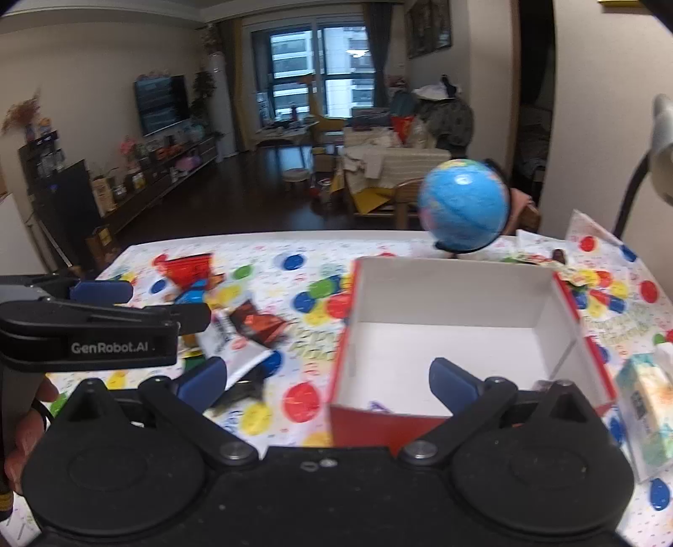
What's the range from the camera to the white packet seen at (236,345)? -> Approximately 344 millimetres.
Which is farther away in this picture, the dark red-brown packet seen at (257,322) or the point at (367,138)? -> The point at (367,138) sits farther back.
Find the distance between the red bag seen at (187,265) and the camera. -> Estimated at 478 millimetres.
Work out how far the blue globe seen at (465,206) is from the camera's viewpoint. -> 375 millimetres or so.
quick q: the point at (258,226) under 1000 millimetres from the cam? Reply YES or NO. -> NO
In this image, which is closer: the point at (260,245) or the point at (80,148)? -> I'd say the point at (260,245).
distance camera the point at (365,262) -> The depth is 387 millimetres.
distance the blue globe seen at (465,206) and the point at (258,226) -> That's roughly 2144 millimetres.
